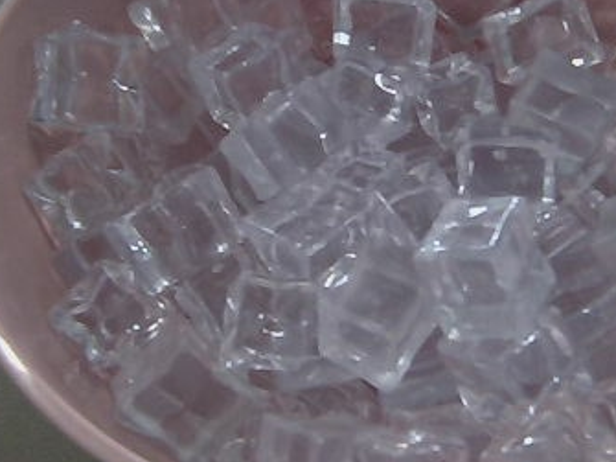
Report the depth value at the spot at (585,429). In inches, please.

Approximately 7.2 in.

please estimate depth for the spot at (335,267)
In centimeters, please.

Somewhere near 20.2 cm.

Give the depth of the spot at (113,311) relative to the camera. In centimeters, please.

I'd say 19.7 cm.

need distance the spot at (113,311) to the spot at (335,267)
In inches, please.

Looks like 2.0 in.

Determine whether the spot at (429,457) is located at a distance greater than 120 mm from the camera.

Yes.

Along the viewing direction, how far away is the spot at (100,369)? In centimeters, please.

The spot at (100,369) sits about 19.0 cm away.

